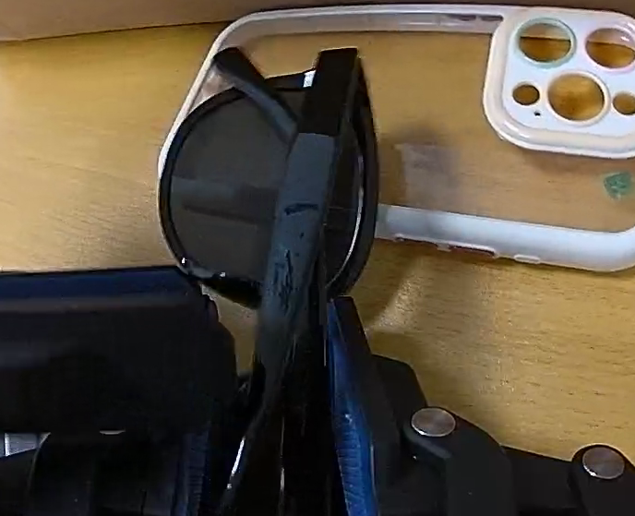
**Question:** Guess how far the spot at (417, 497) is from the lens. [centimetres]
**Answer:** Its depth is about 7.4 centimetres.

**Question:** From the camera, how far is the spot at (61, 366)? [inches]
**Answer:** It's about 2.5 inches away.

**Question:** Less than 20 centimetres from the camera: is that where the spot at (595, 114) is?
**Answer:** Yes.

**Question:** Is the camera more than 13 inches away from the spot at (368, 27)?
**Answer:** No.

